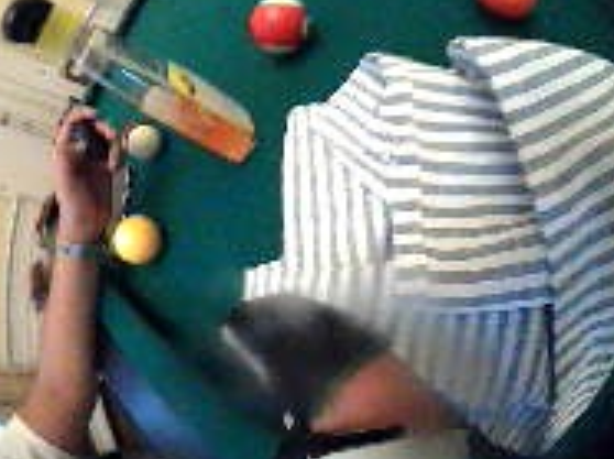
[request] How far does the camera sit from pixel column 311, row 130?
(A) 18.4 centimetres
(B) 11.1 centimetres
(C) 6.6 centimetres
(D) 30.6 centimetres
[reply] A
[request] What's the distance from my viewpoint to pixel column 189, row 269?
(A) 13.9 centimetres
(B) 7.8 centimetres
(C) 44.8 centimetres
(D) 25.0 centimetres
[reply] D
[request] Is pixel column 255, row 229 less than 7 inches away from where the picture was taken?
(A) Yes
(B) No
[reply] B
